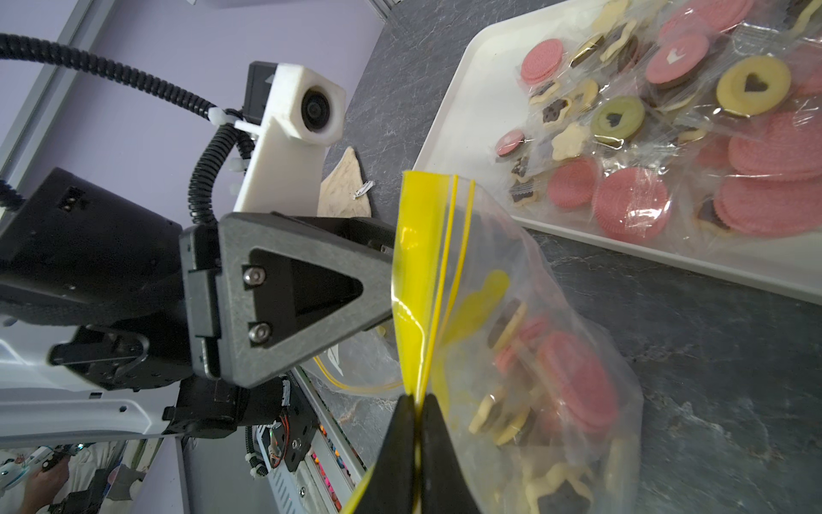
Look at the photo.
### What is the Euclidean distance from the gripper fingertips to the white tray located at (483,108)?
The fingertips are 13.6 in from the white tray located at (483,108).

